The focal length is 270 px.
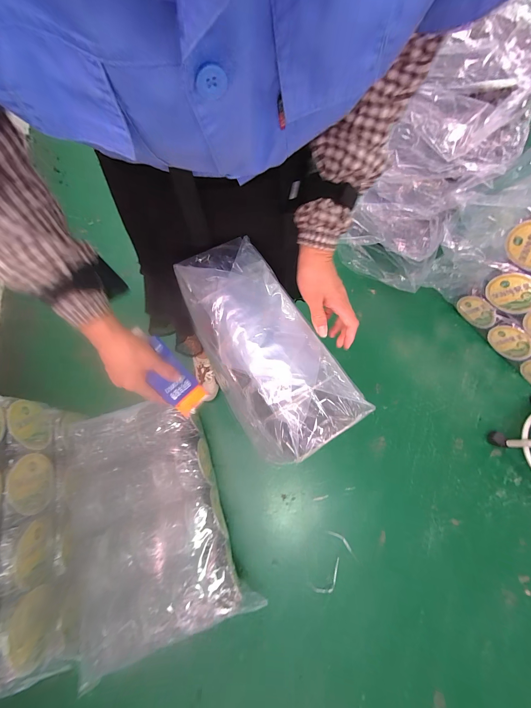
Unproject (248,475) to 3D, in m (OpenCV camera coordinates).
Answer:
(-0.060, 0.442, 0.970)

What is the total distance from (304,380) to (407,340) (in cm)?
94.9

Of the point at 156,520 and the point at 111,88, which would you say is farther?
the point at 156,520

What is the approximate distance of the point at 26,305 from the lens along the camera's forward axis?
1152mm

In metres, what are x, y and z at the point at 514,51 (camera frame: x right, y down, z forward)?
(0.672, -0.816, 0.721)

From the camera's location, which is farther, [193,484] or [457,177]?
[457,177]

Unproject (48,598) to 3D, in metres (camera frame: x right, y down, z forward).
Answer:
(-0.545, 0.614, 0.673)

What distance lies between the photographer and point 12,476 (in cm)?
67.9

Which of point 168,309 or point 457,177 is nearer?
point 168,309

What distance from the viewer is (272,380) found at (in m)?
0.418

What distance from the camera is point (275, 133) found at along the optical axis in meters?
0.213

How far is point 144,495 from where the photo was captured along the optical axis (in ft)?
2.622

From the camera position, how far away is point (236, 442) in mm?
1019

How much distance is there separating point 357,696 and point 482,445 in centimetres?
85.8

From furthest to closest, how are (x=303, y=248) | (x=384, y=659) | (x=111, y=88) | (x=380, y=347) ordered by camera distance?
(x=380, y=347) → (x=384, y=659) → (x=303, y=248) → (x=111, y=88)

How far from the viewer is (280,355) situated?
42.0 cm

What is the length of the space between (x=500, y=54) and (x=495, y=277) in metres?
0.615

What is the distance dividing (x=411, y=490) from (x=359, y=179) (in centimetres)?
101.8

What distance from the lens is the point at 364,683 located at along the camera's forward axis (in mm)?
772

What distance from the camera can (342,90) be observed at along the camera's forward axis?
0.182 meters

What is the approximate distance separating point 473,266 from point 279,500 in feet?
3.631

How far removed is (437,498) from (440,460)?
5.15 inches

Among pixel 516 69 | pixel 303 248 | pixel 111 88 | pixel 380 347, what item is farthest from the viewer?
pixel 380 347
